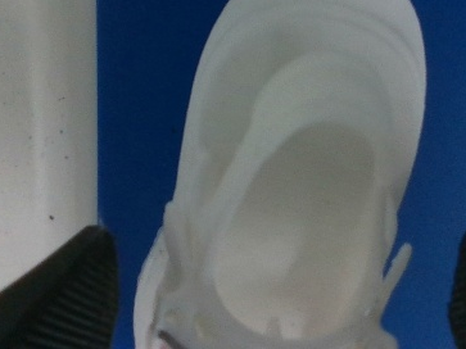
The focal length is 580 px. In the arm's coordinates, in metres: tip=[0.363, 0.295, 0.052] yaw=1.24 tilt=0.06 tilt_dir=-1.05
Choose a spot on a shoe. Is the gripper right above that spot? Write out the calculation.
Shoe: at (290, 145)
Going straight down, the gripper lands at: (278, 225)
Offset right in the image ≈ 0.003 m
Offset up in the image ≈ 0.020 m
Image right, in the arm's axes = (cos(yaw), sin(yaw)) = (cos(1.24), sin(1.24)) = (0.325, 0.946)
Image up, in the arm's axes = (-sin(yaw), cos(yaw)) = (-0.946, 0.325)
Move = offset right * image right + offset up * image up = 0.003 * (0.325, 0.946) + 0.020 * (-0.946, 0.325) = (-0.018, 0.009) m
Target = tip + move = (0.363, 0.295) + (-0.018, 0.009) = (0.345, 0.304) m
Distance to move = sqrt((-0.018)^2 + 0.009^2) = 0.02012 m
Lined up (within 0.02 m)? 0.02012 >= 0.02, so no
